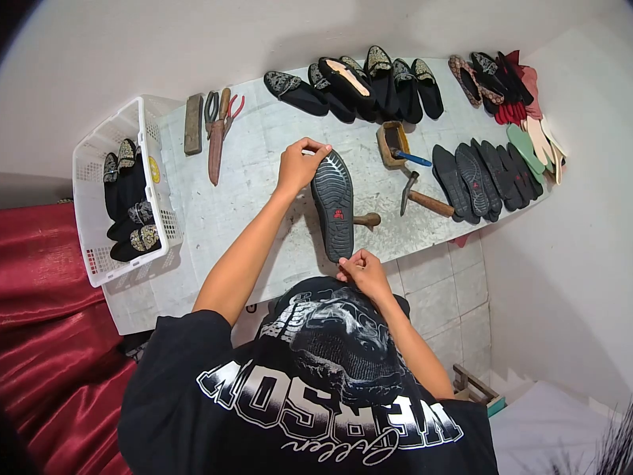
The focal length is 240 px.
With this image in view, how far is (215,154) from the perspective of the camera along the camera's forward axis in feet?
2.123

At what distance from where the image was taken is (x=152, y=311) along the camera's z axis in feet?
2.188

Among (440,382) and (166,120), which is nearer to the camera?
(440,382)

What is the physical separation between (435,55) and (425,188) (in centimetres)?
57.8

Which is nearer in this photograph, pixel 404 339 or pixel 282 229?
pixel 404 339

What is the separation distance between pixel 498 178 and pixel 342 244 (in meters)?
0.668

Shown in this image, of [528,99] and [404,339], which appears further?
[528,99]

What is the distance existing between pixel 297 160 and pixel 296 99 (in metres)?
0.360

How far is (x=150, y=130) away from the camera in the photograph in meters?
0.565

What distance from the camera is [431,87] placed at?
68.5 cm

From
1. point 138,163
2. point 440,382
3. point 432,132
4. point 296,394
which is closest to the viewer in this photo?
point 296,394

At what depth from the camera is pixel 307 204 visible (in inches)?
26.97

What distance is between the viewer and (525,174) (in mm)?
706

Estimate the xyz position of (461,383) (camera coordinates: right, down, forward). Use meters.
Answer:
(1.101, 1.147, 1.391)

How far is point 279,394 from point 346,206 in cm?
38.5

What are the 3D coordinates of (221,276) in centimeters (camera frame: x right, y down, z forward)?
(-15.2, 6.2, 36.6)

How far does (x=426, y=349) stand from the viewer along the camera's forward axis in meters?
0.399

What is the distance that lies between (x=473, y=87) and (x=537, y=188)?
51.3 cm

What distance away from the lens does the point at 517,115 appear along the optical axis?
2.205 ft

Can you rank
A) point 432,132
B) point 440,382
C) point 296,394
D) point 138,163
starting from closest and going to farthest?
point 296,394, point 440,382, point 138,163, point 432,132

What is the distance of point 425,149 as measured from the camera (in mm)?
699

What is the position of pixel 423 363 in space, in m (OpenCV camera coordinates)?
(0.194, 0.235, 0.378)

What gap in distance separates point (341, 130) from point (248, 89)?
13.23 inches
